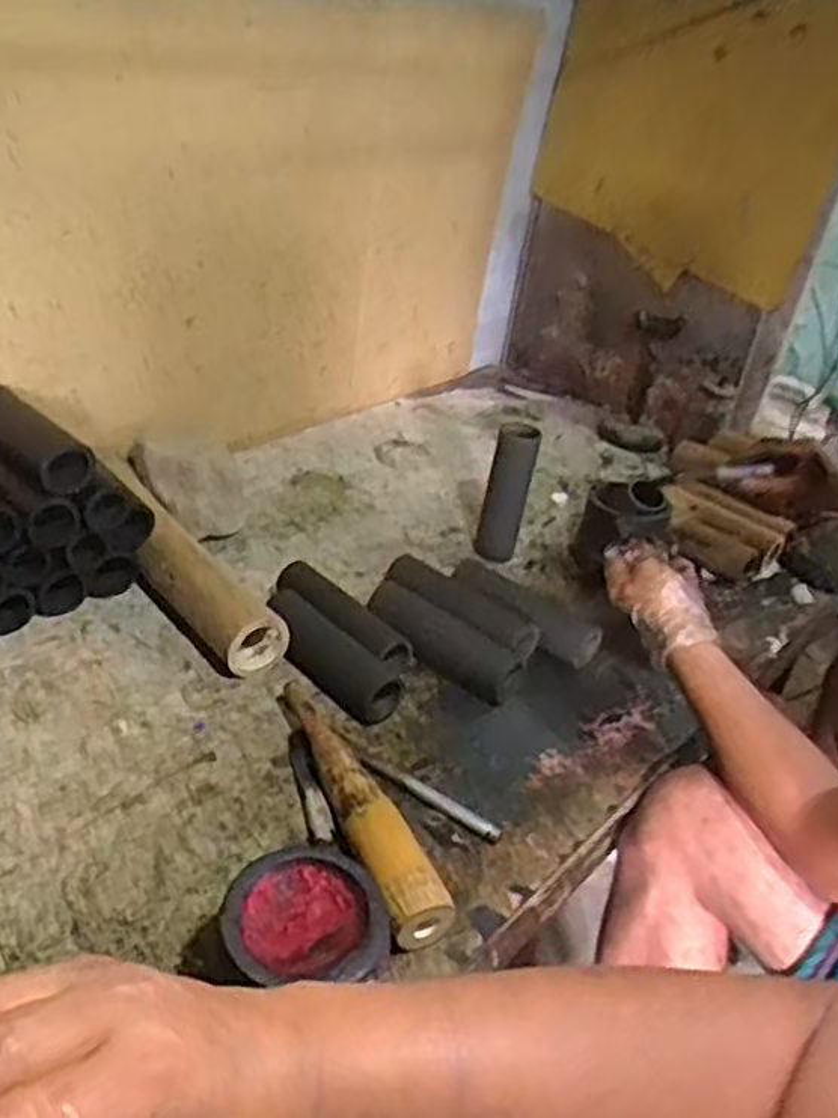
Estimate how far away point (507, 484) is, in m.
1.113
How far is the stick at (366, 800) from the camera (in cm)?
76.8
